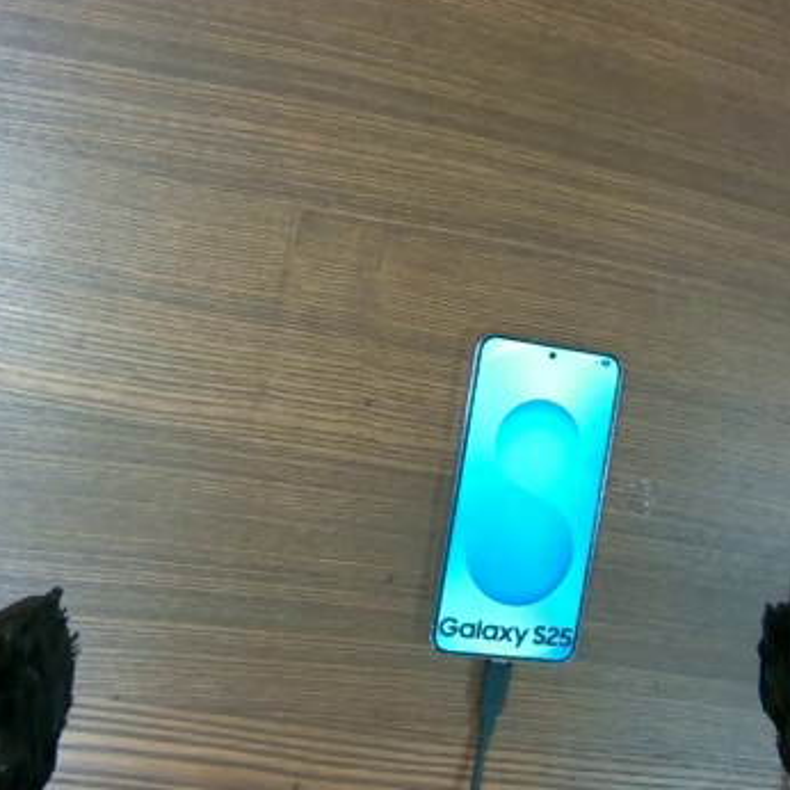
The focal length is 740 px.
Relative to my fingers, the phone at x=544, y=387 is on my right.
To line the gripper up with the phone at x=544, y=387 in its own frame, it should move 2.0 inches to the right and 3.1 inches down.
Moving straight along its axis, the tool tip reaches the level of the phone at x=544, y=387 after 9.1 inches.
